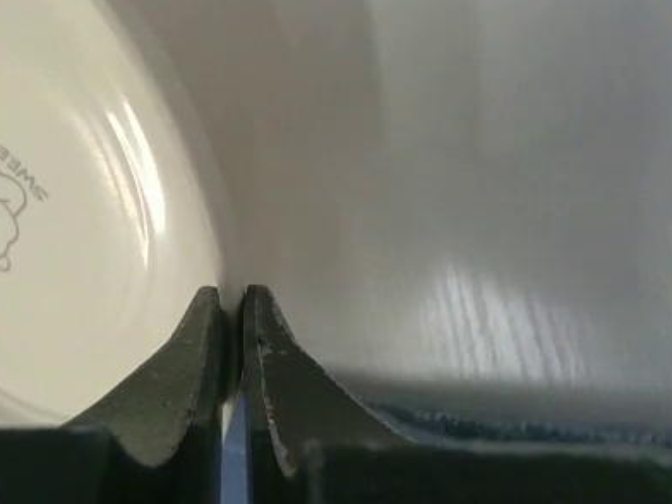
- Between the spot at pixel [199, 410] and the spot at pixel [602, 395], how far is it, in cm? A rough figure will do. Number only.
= 9
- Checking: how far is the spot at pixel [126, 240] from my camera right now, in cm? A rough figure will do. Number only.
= 17
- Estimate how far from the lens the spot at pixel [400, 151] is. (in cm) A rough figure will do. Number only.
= 15
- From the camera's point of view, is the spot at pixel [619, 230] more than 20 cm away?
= No.
